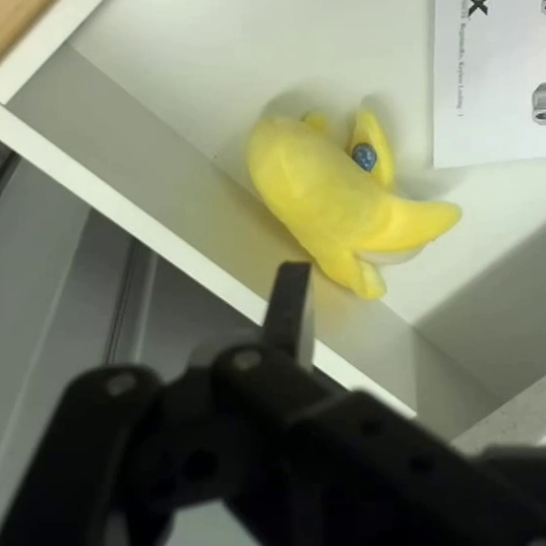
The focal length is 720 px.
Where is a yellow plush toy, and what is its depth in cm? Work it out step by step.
Pixel: (324, 185)
Edge pixels: (278, 117), (401, 252)
Apparent size = sqrt((401 - 278)^2 + (252 - 117)^2) = 183 px
True size ≈ 9.9 cm
Distance = focal length * true size / apparent size = 720 * 9.9 / 183 = 39.0 cm
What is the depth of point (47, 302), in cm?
44.0
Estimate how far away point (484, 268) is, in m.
0.47
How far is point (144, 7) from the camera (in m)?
0.36
